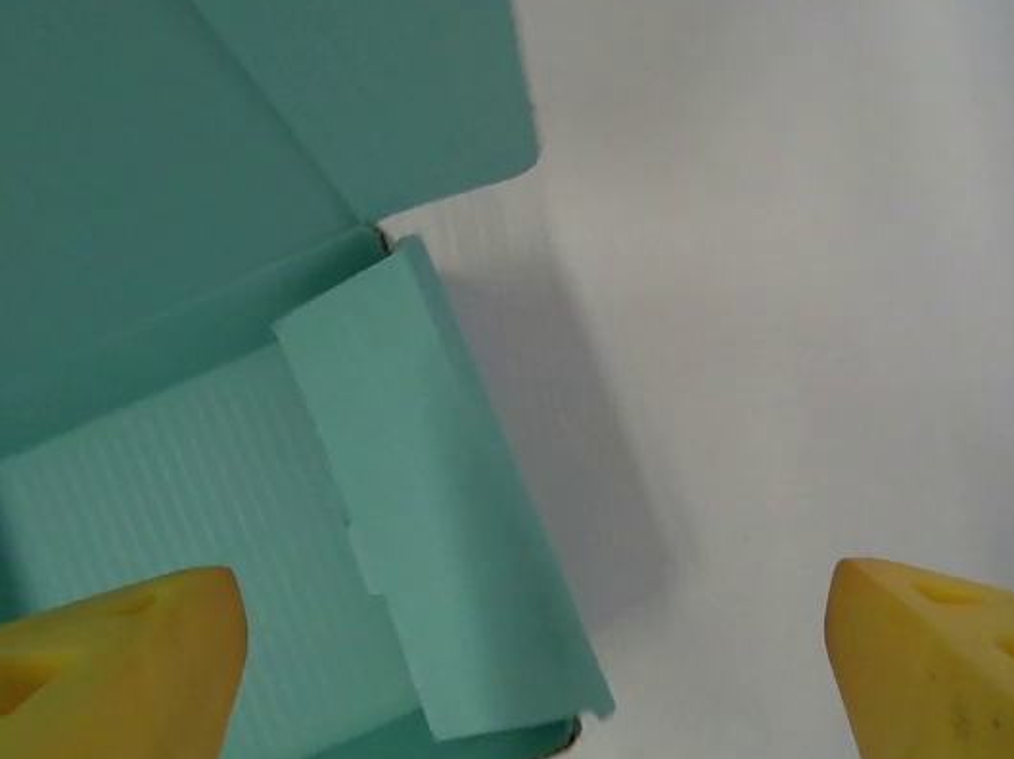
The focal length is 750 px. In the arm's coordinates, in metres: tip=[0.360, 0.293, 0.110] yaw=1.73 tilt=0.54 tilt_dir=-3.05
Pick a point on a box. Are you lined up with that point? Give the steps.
Box: at (211, 336)
Going straight down, the gripper lands at: (522, 522)
Offset right in the picture: about -0.068 m
Offset up in the picture: about 0.037 m
Picture right, in the arm's axes = (cos(yaw), sin(yaw)) = (cos(1.73), sin(1.73)) = (-0.159, 0.987)
Picture up, in the arm's axes = (-sin(yaw), cos(yaw)) = (-0.987, -0.159)
Move = offset right * picture right + offset up * picture up = -0.068 * (-0.159, 0.987) + 0.037 * (-0.987, -0.159) = (-0.026, -0.073) m
Goal = tip + move = (0.360, 0.293) + (-0.026, -0.073) = (0.334, 0.220) m
Distance to move = sqrt((-0.026)^2 + (-0.073)^2) = 0.077 m
Lined up (within 0.02 m)? 0.077 >= 0.02, so no
